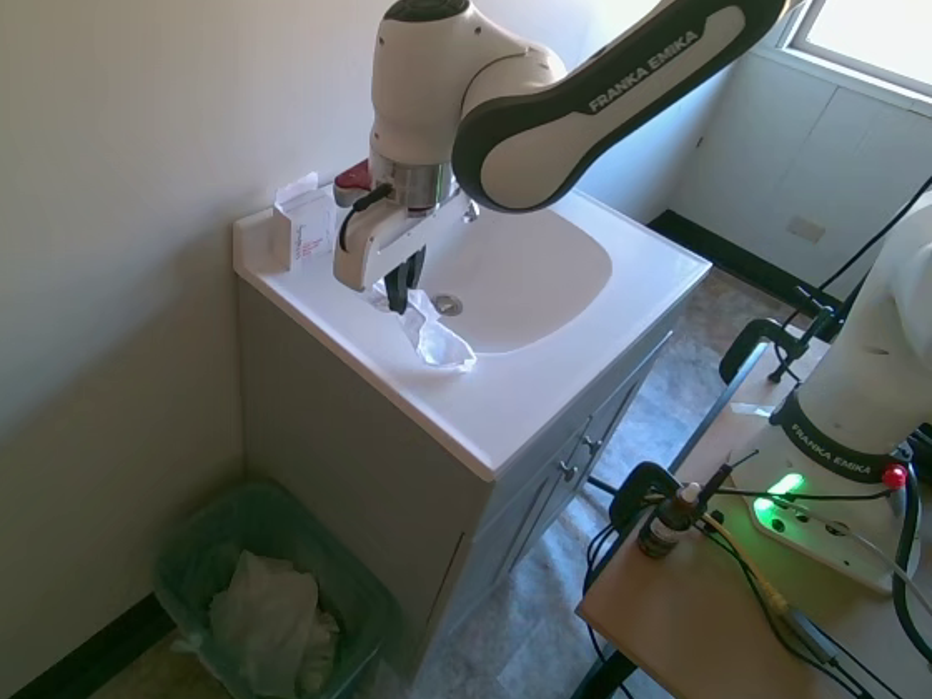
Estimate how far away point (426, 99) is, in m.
0.56
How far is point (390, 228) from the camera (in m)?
0.65
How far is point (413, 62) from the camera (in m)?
0.54
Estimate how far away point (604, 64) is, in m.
0.46
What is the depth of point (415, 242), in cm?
70.1
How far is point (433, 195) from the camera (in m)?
0.64
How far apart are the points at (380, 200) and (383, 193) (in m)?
0.007
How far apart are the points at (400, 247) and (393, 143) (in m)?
0.12
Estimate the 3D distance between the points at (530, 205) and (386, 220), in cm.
15.9
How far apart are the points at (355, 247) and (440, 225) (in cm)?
13.8
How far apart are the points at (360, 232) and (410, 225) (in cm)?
7.8
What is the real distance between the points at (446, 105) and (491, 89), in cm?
5.2
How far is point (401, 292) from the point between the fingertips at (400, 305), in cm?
4.3
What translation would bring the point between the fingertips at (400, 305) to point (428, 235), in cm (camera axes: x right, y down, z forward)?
3.1, -7.5, -7.4
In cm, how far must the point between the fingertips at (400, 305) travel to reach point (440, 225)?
11.7
